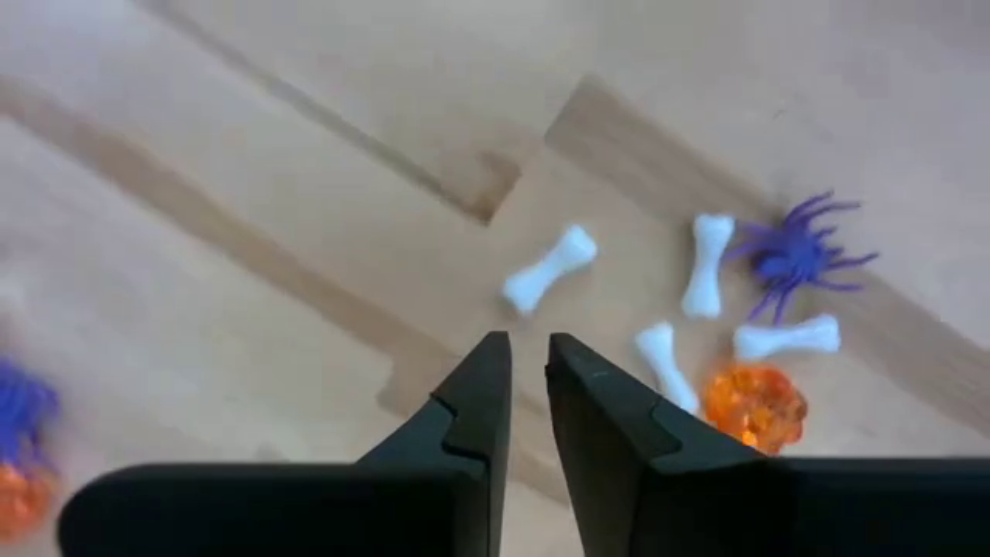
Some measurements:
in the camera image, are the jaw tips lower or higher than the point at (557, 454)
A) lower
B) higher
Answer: B) higher
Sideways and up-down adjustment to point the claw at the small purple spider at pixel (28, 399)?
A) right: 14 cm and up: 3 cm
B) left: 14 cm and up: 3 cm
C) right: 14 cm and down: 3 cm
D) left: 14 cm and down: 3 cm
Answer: D) left: 14 cm and down: 3 cm
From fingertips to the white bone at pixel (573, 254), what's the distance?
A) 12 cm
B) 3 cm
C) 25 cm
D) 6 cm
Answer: B) 3 cm
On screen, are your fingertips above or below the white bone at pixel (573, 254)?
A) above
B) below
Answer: B) below
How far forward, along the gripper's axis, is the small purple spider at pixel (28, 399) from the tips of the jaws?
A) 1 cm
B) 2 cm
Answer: B) 2 cm
